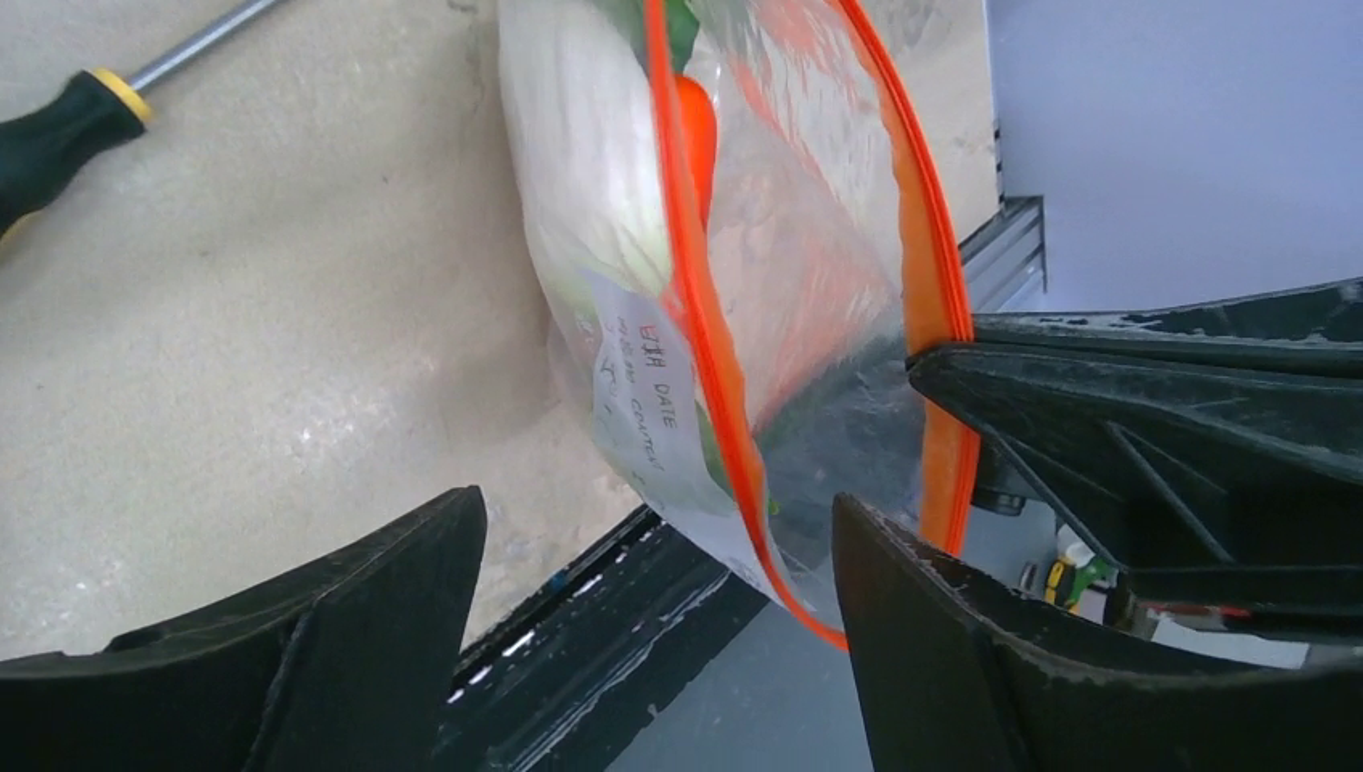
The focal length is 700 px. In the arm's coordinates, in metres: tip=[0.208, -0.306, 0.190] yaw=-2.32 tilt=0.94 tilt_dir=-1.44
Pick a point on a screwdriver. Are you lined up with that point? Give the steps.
Screwdriver: pixel (97, 116)
Where the gripper would land, going straight down: (377, 391)
Offset right in the picture ≈ -0.079 m
Offset up in the picture ≈ 0.092 m
Picture right, in the arm's axes = (cos(yaw), sin(yaw)) = (cos(-2.32), sin(-2.32)) = (-0.681, -0.732)
Picture up, in the arm's axes = (-sin(yaw), cos(yaw)) = (0.732, -0.681)
Move = offset right × picture right + offset up × picture up = -0.079 × (-0.681, -0.732) + 0.092 × (0.732, -0.681) = (0.121, -0.005) m
Goal = tip + move = (0.208, -0.306) + (0.121, -0.005) = (0.329, -0.311) m
Length of the move = √(0.121² + (-0.005)²) = 0.121 m
Lined up (within 0.02 m)? 0.121 ≥ 0.02, so no
